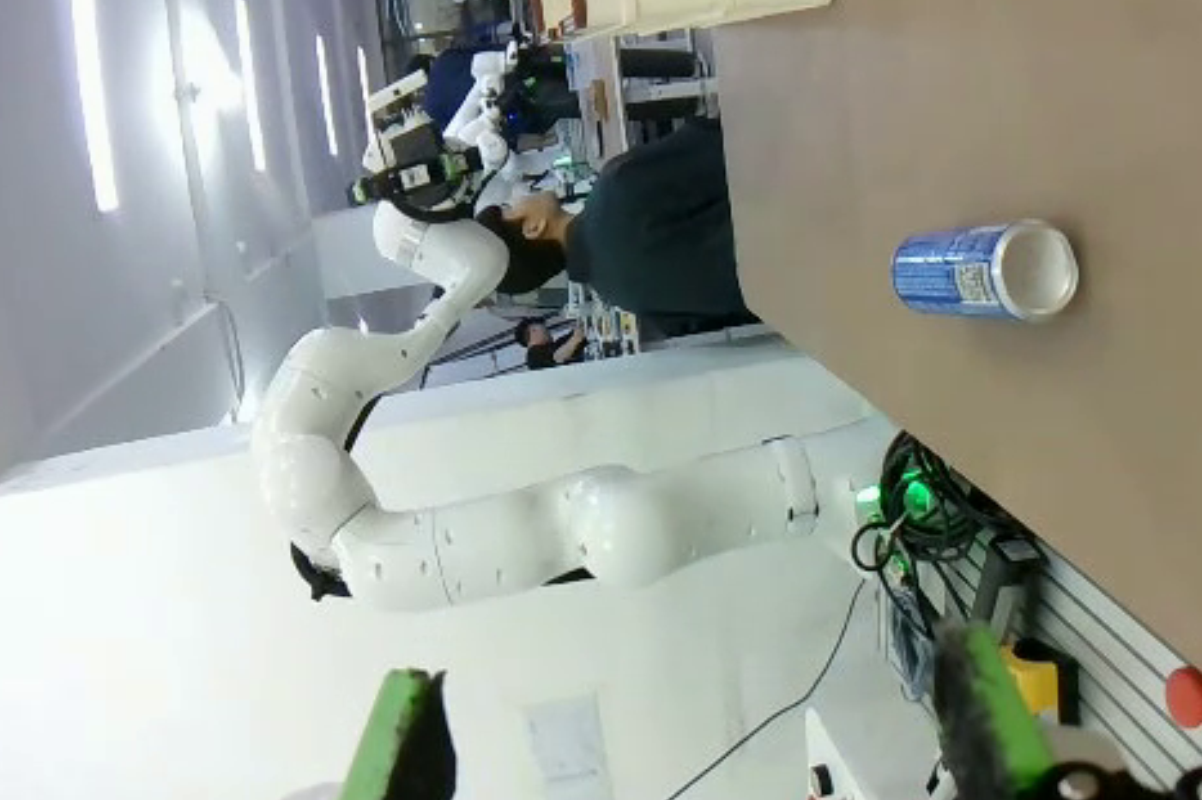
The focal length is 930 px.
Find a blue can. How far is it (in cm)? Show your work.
Location: (984, 266)
Edges: (985, 227), (985, 317)
Size in pixels = 317 − 227 = 90 px
Real size ≈ 4.7 cm
Distance from the camera = focal length × real size ÷ size in pixels = 930 × 4.7 ÷ 90 = 48.6 cm
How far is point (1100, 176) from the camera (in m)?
0.42
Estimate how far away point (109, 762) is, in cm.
194.0
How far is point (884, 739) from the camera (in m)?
1.13
